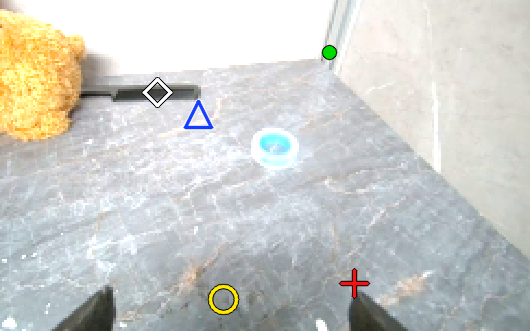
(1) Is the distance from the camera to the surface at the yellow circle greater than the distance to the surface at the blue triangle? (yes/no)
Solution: No
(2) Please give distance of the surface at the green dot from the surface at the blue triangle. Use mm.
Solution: 298 millimetres
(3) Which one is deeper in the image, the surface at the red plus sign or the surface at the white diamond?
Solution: The surface at the white diamond
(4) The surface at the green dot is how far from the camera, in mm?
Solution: 475 millimetres
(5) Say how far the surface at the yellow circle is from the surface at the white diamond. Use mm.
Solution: 282 millimetres
